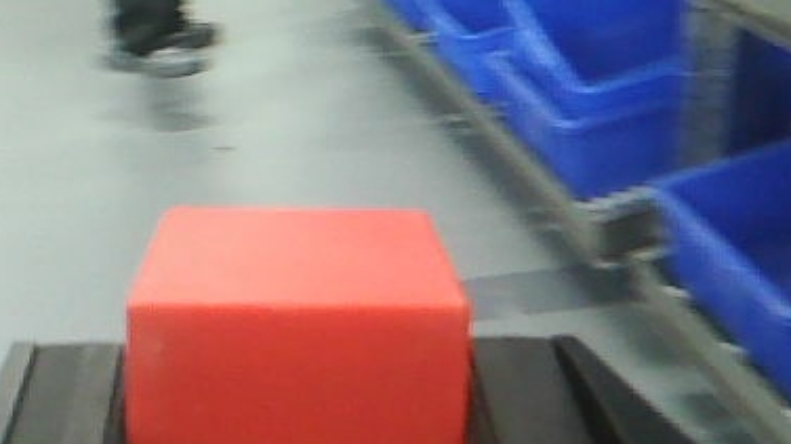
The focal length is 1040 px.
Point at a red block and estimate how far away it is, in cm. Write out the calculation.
Position in the image: (299, 354)
Opposite edges: (127, 407), (465, 407)
Span in pixels = 465 - 127 = 338 px
Actual span ≈ 3.5 cm
Depth = focal length × actual span / span in pixels = 1040 × 3.5 / 338 = 10.8 cm
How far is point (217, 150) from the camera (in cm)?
246.0
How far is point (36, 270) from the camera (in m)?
2.033
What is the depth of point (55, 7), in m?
3.471
